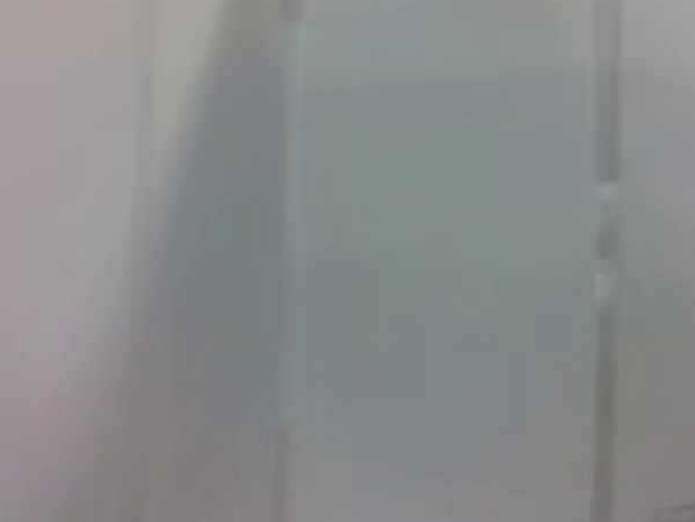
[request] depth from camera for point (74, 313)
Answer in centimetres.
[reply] Roughly 52.2 cm.
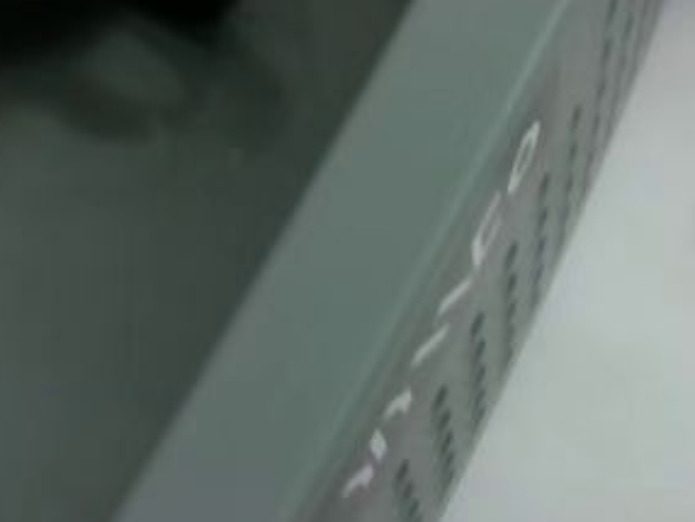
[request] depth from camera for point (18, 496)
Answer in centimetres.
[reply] Roughly 25.7 cm.
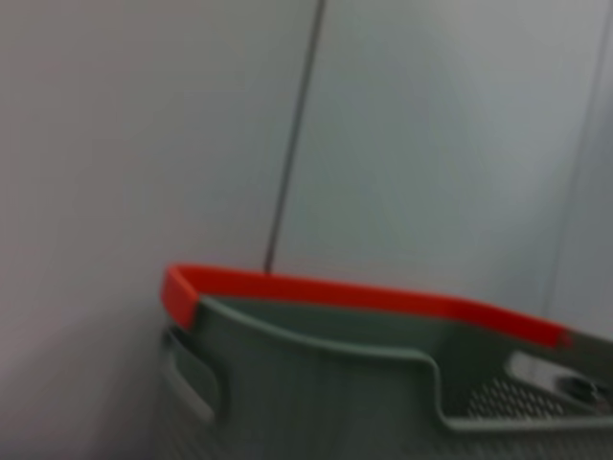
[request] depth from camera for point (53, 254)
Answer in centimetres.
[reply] Roughly 44.7 cm.
